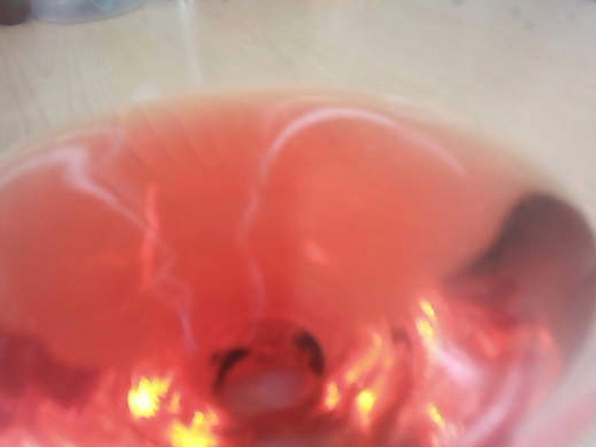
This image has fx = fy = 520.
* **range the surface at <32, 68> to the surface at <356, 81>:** 12.8 inches
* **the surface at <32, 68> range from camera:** 20.2 inches
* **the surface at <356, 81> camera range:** 18.0 inches
